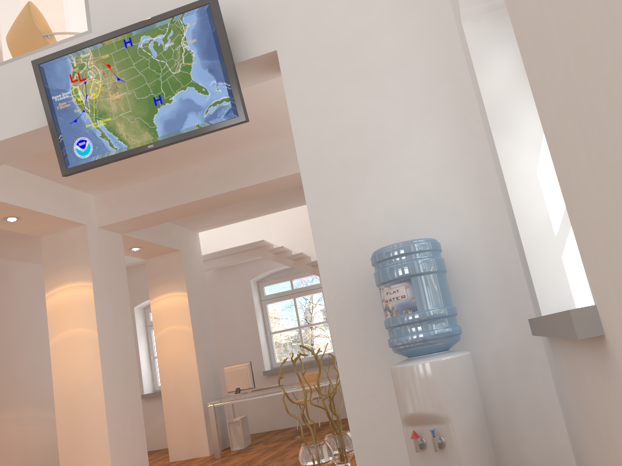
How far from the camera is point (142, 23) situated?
147 inches

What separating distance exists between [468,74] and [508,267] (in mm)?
1157

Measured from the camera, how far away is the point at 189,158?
249 inches

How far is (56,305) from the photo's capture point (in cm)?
655

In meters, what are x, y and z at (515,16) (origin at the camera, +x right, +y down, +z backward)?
(0.58, -0.62, -1.64)

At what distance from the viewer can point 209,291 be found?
1059cm

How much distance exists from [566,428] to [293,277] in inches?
307

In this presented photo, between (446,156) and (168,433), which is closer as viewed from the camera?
(446,156)

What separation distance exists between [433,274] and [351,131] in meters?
1.12

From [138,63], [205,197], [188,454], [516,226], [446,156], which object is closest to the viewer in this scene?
[516,226]

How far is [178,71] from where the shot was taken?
3.73 m

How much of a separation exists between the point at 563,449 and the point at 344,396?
1162 mm

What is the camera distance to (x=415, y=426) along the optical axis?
280cm

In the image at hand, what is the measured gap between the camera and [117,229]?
277 inches

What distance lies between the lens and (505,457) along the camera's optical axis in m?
2.99

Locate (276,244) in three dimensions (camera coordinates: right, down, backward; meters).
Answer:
(-0.61, 0.20, -10.38)

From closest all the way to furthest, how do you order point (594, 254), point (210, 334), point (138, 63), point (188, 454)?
point (594, 254) < point (138, 63) < point (188, 454) < point (210, 334)

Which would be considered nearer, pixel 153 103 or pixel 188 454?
pixel 153 103

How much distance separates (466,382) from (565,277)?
70 centimetres

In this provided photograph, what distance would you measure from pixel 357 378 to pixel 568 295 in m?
1.22

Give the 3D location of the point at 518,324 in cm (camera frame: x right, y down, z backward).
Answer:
(111, 49, -308)

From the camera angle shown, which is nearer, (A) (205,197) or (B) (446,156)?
(B) (446,156)

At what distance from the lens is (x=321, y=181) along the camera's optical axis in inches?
138
